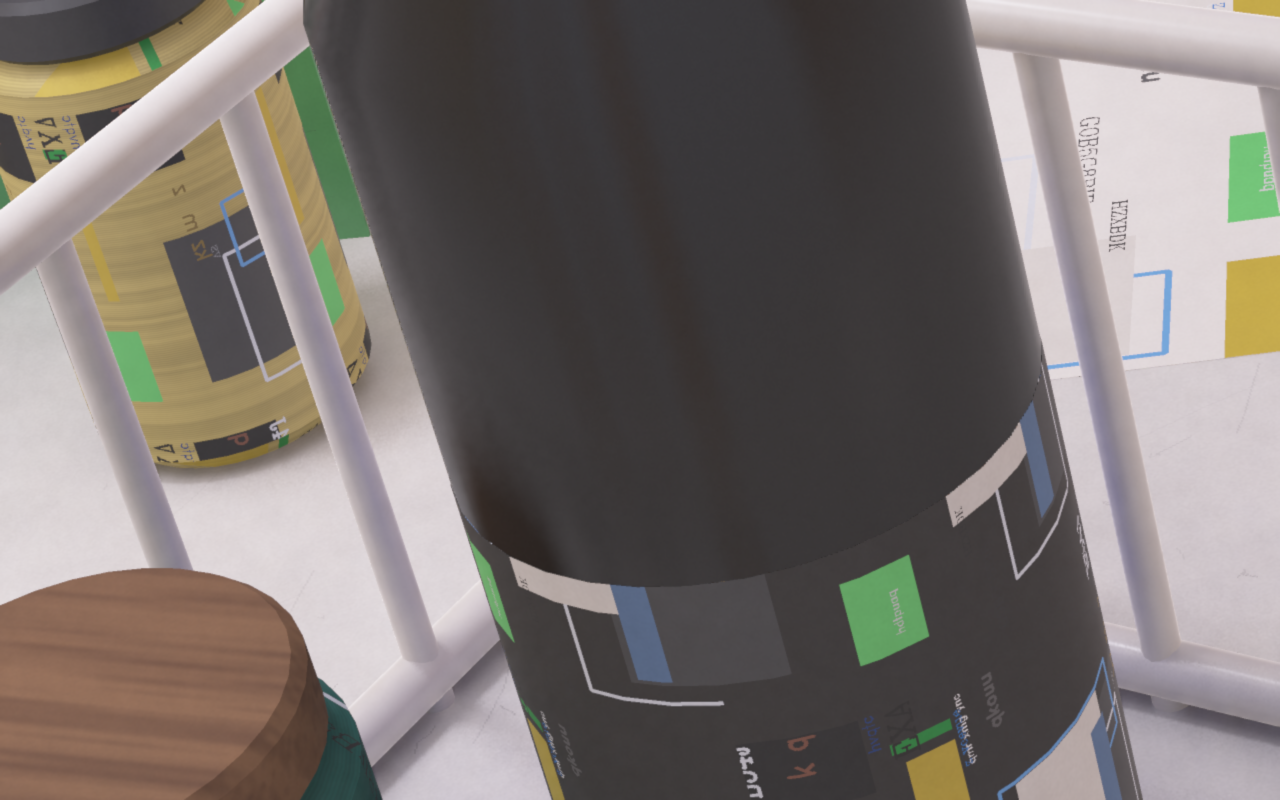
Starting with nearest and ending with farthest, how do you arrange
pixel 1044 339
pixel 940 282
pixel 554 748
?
pixel 940 282, pixel 554 748, pixel 1044 339

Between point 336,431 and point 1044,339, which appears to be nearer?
point 336,431

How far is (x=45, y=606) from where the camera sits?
62.9 cm

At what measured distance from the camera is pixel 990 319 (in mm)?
564

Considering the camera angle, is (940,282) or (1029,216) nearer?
(940,282)

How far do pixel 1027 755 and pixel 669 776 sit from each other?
0.171ft

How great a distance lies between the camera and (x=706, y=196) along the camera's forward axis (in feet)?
1.732

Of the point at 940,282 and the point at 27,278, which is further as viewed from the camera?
the point at 27,278

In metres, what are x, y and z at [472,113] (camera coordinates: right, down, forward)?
(-0.021, -0.037, 0.525)

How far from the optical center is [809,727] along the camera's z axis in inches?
22.60

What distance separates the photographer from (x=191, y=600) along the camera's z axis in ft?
2.037

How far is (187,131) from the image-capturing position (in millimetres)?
729

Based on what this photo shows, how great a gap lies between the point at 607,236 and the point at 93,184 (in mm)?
205

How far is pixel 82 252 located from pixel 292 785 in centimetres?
30.7

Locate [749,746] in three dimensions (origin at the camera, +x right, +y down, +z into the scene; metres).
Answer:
(0.015, 0.049, 0.576)

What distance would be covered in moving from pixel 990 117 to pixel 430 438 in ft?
1.146

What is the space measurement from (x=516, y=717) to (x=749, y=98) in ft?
1.006

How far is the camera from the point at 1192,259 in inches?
34.97

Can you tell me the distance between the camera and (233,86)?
73.6 cm

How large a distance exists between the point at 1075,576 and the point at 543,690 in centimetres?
7.9

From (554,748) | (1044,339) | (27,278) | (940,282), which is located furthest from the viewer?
(27,278)

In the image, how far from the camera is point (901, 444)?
557mm

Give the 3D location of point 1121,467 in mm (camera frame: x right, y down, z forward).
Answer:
(86, 12, 733)
